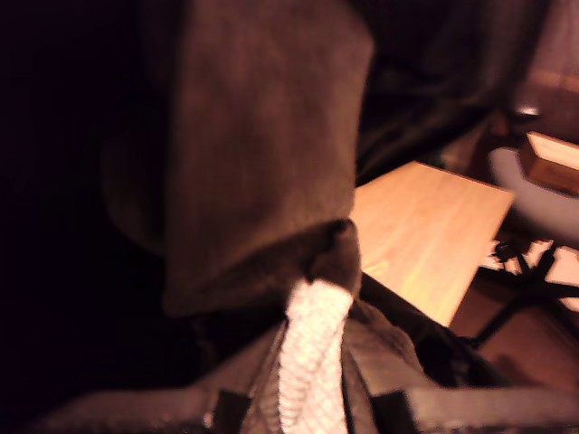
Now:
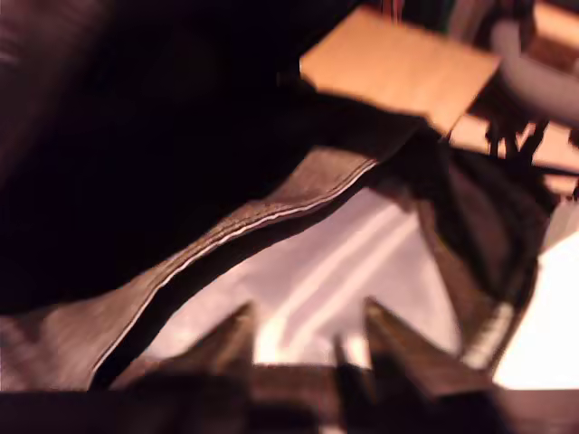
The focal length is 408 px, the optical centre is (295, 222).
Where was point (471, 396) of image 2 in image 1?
on the gripper
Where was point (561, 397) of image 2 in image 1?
on the gripper
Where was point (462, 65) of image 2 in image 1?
[475, 199]
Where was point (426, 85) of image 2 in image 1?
[439, 222]
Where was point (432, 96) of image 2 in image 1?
[448, 234]
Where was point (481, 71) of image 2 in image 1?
[497, 206]
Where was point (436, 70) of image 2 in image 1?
[447, 204]
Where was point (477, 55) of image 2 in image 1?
[489, 189]
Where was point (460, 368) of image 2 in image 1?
on the gripper
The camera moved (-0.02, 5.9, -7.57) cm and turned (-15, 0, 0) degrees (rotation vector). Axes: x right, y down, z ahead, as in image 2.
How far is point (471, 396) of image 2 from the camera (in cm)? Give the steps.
In image 1: it moves with the camera, so can't triangulate
Depth ≈ 6.9 cm
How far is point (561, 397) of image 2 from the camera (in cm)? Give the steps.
In image 1: it moves with the camera, so can't triangulate
Depth ≈ 5.8 cm
